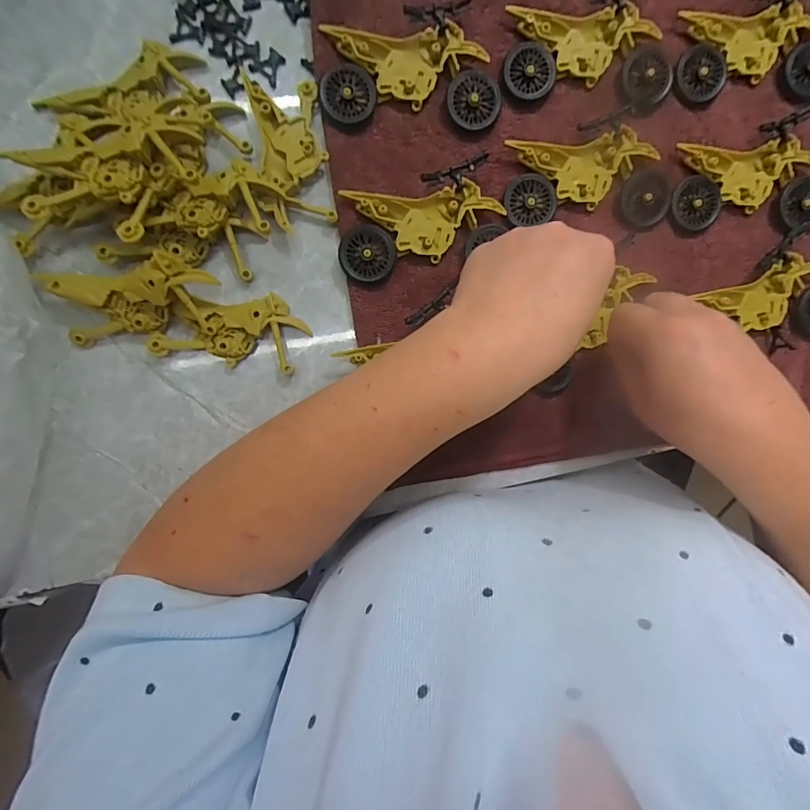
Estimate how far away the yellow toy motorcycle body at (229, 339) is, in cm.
27.0
